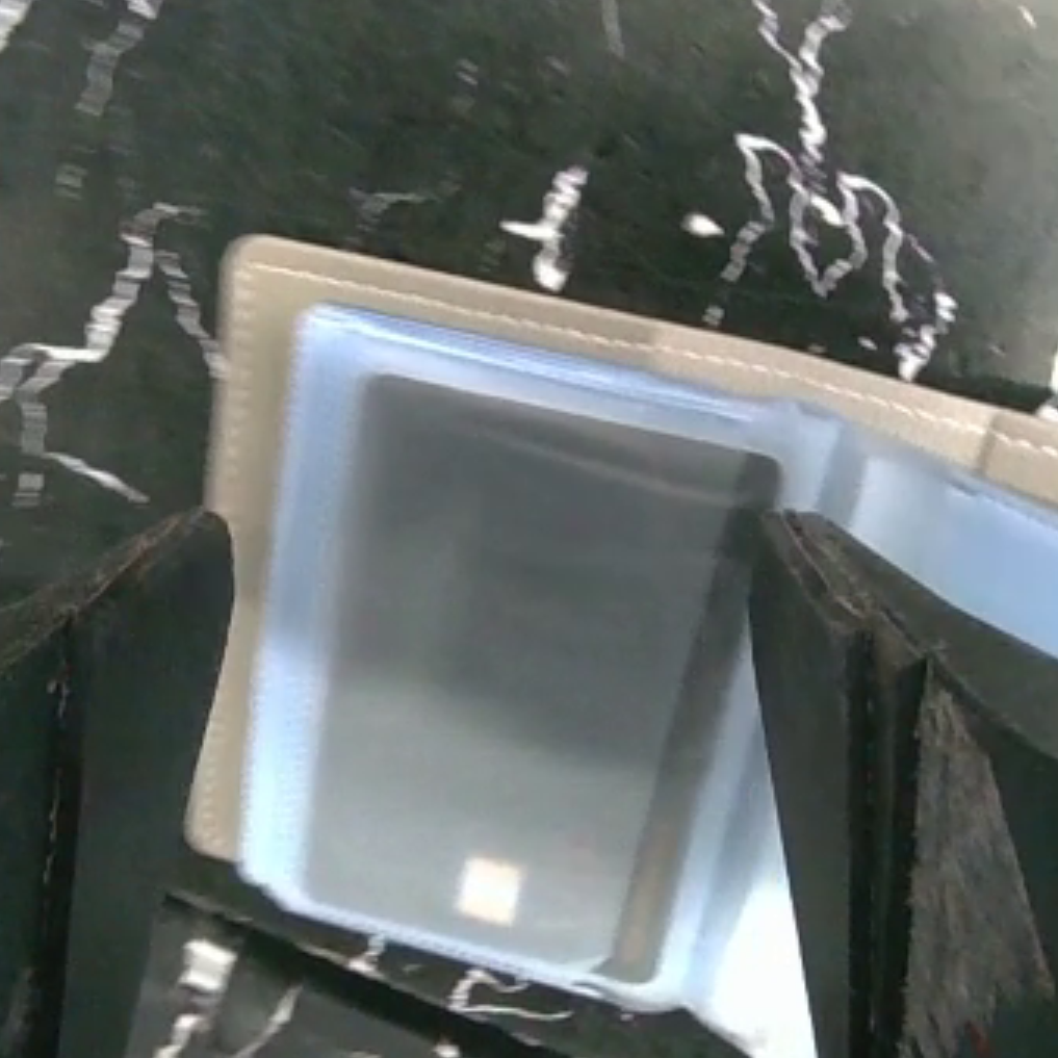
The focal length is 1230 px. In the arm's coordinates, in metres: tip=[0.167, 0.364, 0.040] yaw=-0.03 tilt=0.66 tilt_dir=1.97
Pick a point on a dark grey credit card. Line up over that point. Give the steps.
Dark grey credit card: at (522, 650)
Where the gripper would land: (522, 494)
Gap right in the image ≈ 0.000 m
Gap up in the image ≈ -0.023 m
Image right, in the arm's axes = (cos(yaw), sin(yaw)) = (cos(-0.03), sin(-0.03)) = (1.000, -0.030)
Image up, in the arm's axes = (-sin(yaw), cos(yaw)) = (0.030, 1.000)
Move = gap right * image right + gap up * image up = 0.000 * (1.000, -0.030) + (-0.023) * (0.030, 1.000) = (-0.001, -0.023) m
New position = tip + move = (0.167, 0.364) + (-0.001, -0.023) = (0.166, 0.341) m
Length of the move = sqrt((-0.001)^2 + (-0.023)^2) = 0.023 m
Already lined up (within 0.02 m)? 0.023 >= 0.02, so no
